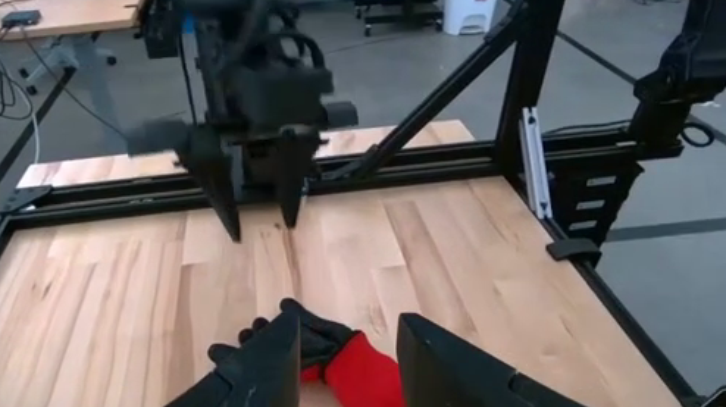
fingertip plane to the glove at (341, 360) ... 0.273m
